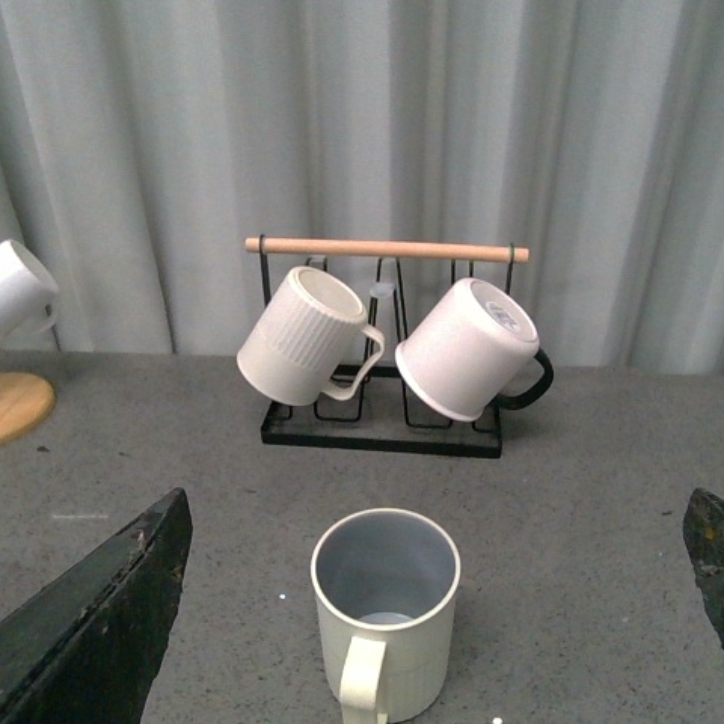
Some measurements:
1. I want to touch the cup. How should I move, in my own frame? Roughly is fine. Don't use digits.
Left by one millimetre / down by two hundred seventy-one millimetres / forward by one hundred ninety-six millimetres.
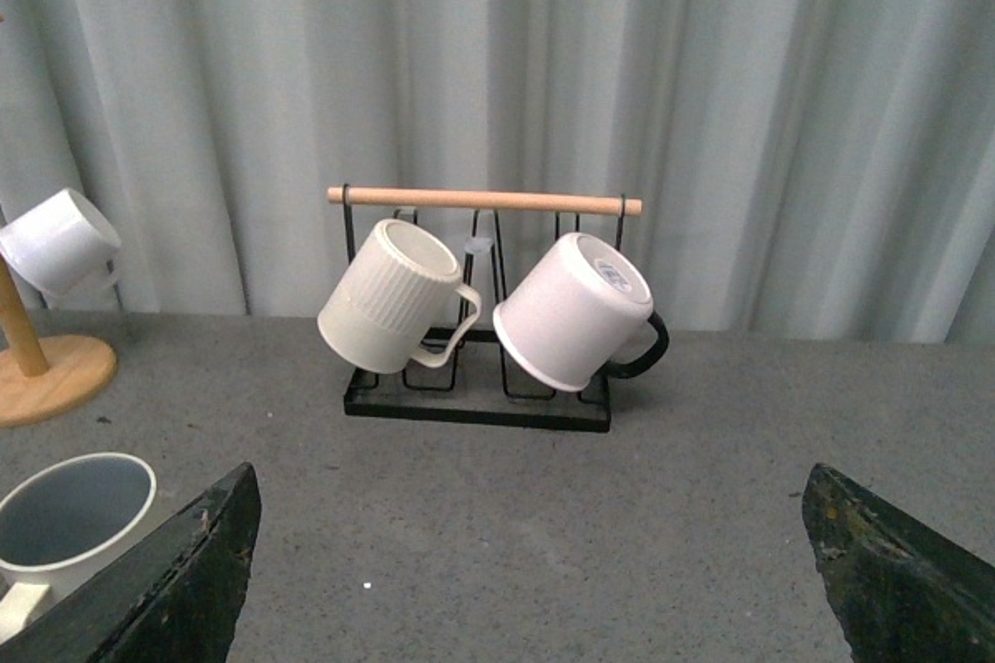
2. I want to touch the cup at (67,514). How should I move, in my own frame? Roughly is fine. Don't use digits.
Left by two hundred thirty-seven millimetres / down by two hundred nine millimetres / forward by one hundred ninety-seven millimetres.
